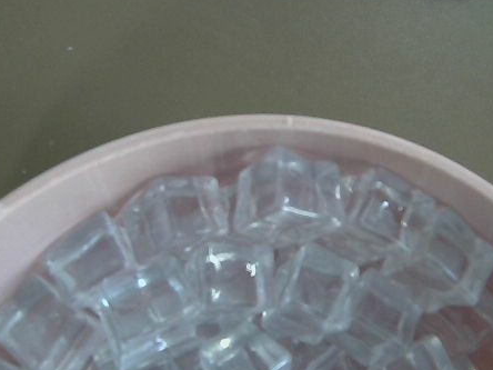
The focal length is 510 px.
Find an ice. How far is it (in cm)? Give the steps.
Pixel: (50, 337)
Opposite edges: (8, 301), (84, 364)
Span in the image = sqrt((84 - 8)^2 + (364 - 301)^2) = 99 px
Physical span: about 2.8 cm
Distance = focal length * physical span / span in the image = 510 * 2.8 / 99 = 14.4 cm
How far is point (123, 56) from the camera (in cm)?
21.7
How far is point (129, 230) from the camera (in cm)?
15.2
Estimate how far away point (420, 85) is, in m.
0.232
